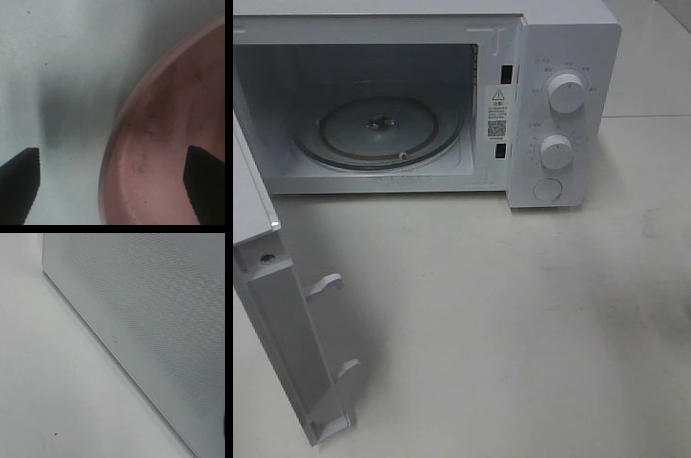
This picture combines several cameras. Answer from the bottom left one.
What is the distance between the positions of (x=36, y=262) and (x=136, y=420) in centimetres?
26.0

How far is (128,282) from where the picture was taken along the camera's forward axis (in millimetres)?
336

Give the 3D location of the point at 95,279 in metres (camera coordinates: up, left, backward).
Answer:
(0.070, 0.018, -0.379)

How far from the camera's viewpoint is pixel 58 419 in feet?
1.178

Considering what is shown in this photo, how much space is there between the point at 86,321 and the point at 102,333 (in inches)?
1.26

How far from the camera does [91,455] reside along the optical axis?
343mm

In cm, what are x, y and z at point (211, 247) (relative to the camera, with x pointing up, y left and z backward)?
(6.6, -6.6, -24.8)

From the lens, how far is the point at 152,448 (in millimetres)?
357

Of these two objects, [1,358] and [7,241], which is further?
[7,241]

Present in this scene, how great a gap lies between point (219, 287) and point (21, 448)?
0.220m

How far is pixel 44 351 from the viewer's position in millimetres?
406

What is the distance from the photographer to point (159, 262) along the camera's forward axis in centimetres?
29.3

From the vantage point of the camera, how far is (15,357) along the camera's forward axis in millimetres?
394

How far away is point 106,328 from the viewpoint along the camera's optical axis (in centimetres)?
40.1

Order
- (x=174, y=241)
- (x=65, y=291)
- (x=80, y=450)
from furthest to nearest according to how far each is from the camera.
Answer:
(x=65, y=291) > (x=80, y=450) > (x=174, y=241)

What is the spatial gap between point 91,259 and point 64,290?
9.1 centimetres

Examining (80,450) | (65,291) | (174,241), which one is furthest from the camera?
(65,291)

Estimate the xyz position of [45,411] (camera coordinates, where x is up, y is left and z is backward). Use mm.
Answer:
(-65, 66, -362)

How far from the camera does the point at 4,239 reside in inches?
20.31

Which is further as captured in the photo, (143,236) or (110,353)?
(110,353)

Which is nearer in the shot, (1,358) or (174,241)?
(174,241)

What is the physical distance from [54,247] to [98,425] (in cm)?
21.1

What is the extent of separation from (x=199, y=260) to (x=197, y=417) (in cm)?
14.4
